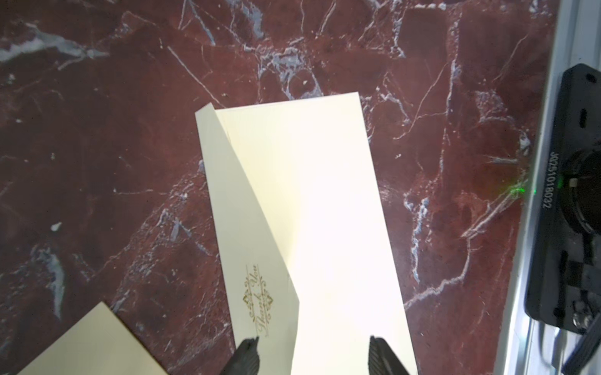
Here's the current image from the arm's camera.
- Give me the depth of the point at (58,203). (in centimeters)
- Its depth is about 15.3 cm.
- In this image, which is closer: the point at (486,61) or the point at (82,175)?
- That would be the point at (82,175).
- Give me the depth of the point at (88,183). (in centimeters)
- Estimated at 15.6 cm.
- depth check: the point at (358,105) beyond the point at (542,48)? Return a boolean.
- False
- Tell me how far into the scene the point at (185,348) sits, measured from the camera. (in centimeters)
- That's 15.1 cm.
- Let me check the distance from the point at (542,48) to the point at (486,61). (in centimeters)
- Close to 6.1 cm.
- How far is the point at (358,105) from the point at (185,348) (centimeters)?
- approx 18.5 cm
